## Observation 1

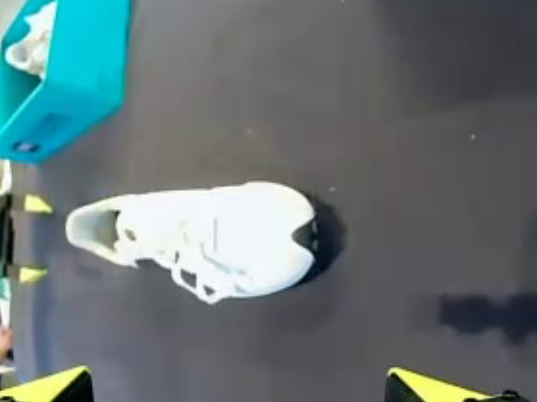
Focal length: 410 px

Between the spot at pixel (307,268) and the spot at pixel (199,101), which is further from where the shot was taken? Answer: The spot at pixel (199,101)
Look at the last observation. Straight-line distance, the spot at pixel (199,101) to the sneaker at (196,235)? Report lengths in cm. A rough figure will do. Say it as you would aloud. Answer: Twenty centimetres
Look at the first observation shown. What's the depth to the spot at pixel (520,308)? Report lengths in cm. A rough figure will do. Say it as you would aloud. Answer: Twenty-five centimetres
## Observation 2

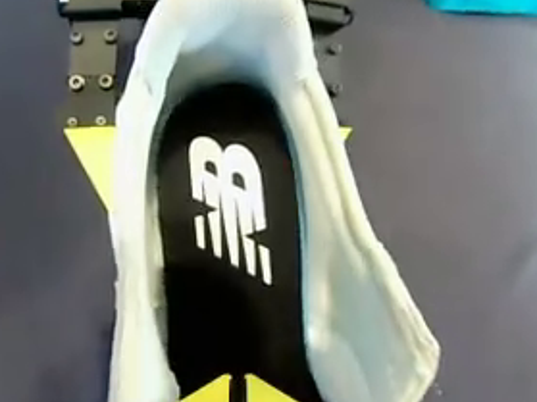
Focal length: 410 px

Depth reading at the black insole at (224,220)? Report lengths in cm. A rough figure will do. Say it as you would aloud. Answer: Fifteen centimetres
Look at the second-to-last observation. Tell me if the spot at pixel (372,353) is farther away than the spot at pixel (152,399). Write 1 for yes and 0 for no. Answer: 0
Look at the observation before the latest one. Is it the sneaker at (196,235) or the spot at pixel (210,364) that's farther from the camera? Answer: The spot at pixel (210,364)
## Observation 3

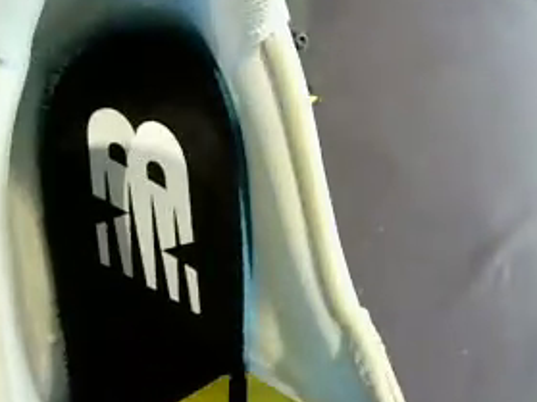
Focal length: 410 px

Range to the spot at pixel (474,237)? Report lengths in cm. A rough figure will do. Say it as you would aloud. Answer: Twenty-two centimetres
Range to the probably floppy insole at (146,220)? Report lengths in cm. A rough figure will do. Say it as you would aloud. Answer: Ten centimetres
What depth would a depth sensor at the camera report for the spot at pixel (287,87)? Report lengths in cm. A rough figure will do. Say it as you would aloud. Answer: Seven centimetres
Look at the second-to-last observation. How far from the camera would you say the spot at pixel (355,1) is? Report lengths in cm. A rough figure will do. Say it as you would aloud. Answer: Twenty-six centimetres
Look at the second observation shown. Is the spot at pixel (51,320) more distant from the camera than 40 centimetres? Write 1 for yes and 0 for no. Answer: 0
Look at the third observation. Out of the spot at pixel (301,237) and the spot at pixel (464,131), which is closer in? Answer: The spot at pixel (301,237)
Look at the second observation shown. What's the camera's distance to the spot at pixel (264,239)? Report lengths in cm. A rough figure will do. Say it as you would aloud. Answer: Fifteen centimetres
